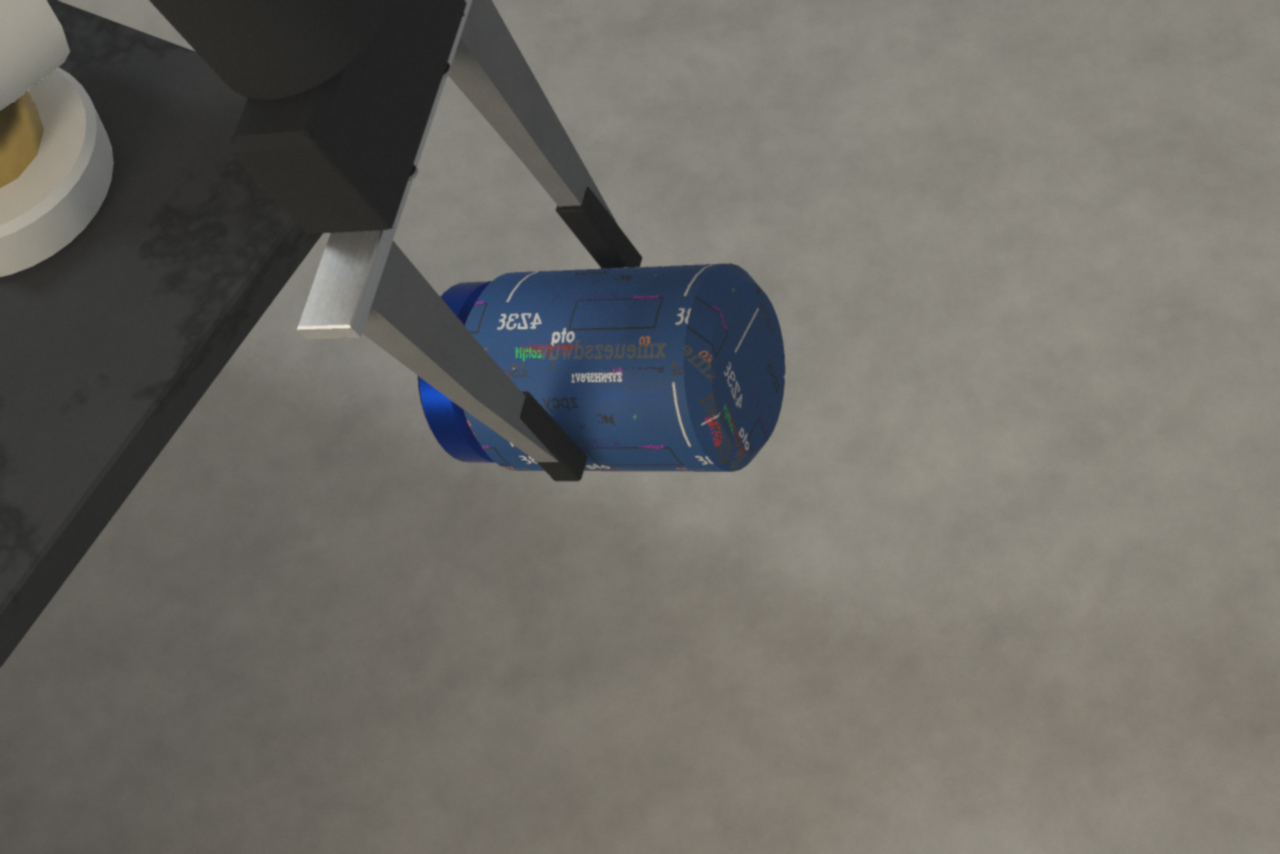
Operator: If you measured from the camera, would the spot at (278, 32) or the spot at (484, 367) be closer?
Robot: The spot at (278, 32).
Operator: If you measured from the camera, would the spot at (419, 79) or the spot at (613, 475) be closer?
Robot: The spot at (419, 79).
Operator: If you measured from the camera, would the jar near (626, 365) or the spot at (21, 679) be closer?
Robot: The jar near (626, 365).
Operator: If you measured from the camera, would the spot at (78, 2) or the spot at (80, 166) be closer?
Robot: The spot at (80, 166).
Operator: Estimate the distance that separates the spot at (78, 2) and the spot at (21, 679). Roughly is fine.
Robot: Roughly 72 centimeters.
